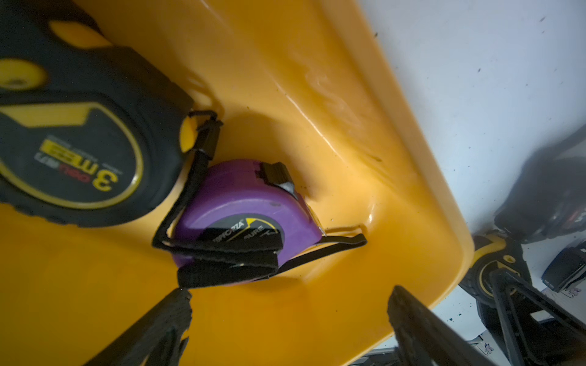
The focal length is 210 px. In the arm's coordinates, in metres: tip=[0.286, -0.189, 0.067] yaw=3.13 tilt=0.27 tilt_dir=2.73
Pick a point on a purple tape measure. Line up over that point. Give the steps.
Purple tape measure: pixel (247, 224)
Spot straight below the gripper: (280, 256)
Offset right in the picture ≈ -0.015 m
Offset up in the picture ≈ 0.025 m
Picture right, in the arm's axes = (cos(yaw), sin(yaw)) = (cos(3.13), sin(3.13)) = (-1.000, 0.012)
Picture up, in the arm's axes = (-sin(yaw), cos(yaw)) = (-0.012, -1.000)
Move = offset right × picture right + offset up × picture up = -0.015 × (-1.000, 0.012) + 0.025 × (-0.012, -1.000) = (0.015, -0.025) m
New position = tip + move = (0.286, -0.189) + (0.015, -0.025) = (0.301, -0.214) m
Distance to move = √(0.015² + (-0.025)²) = 0.029 m
Lined up already (within 0.02 m)? 0.029 ≥ 0.02, so no
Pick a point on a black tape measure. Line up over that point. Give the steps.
Black tape measure: pixel (94, 112)
Spot straight below the gripper: (280, 256)
Offset right in the picture ≈ -0.054 m
Offset up in the picture ≈ 0.077 m
Picture right, in the arm's axes = (cos(yaw), sin(yaw)) = (cos(3.13), sin(3.13)) = (-1.000, 0.012)
Picture up, in the arm's axes = (-sin(yaw), cos(yaw)) = (-0.012, -1.000)
Move = offset right × picture right + offset up × picture up = -0.054 × (-1.000, 0.012) + 0.077 × (-0.012, -1.000) = (0.053, -0.078) m
New position = tip + move = (0.286, -0.189) + (0.053, -0.078) = (0.339, -0.267) m
Distance to move = √(0.053² + (-0.078)²) = 0.094 m
Lined up already (within 0.02 m)? 0.094 ≥ 0.02, so no
